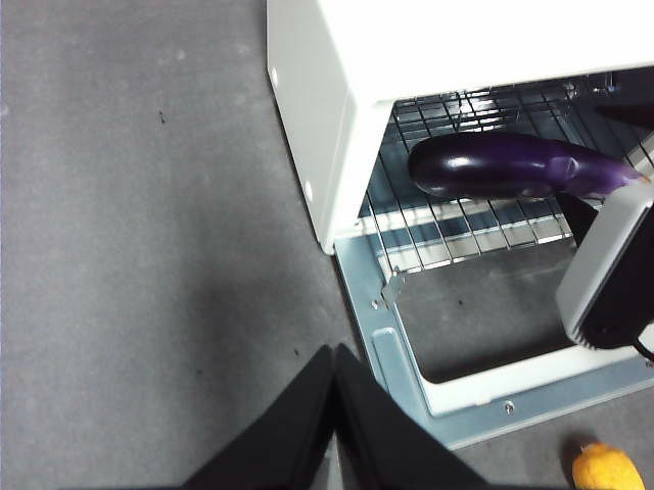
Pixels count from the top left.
(1) What depth would a depth sensor at the camera report for pixel (143, 401), in centimeters? No need to be exact.
Solution: Around 33 cm.
(2) Estimate the distance that separates pixel (265, 424) and pixel (202, 421). Use centimeters. No need to be exact.
Solution: I get 28 cm.
(3) How much depth separates pixel (345, 359) from pixel (387, 227), in centimeters? No need to be exact.
Solution: Estimated 27 cm.
(4) Guess how far pixel (265, 424) is from the lens. Use centimeters. No need to be exact.
Solution: Roughly 8 cm from the viewpoint.
(5) distance from camera to pixel (349, 117), in centimeters? No need to be exact.
Solution: I'd estimate 25 cm.
(6) Estimate, in the real 3D scene, the distance from pixel (143, 401) to pixel (345, 359). Use centimeters. No need to be exact.
Solution: Around 28 cm.
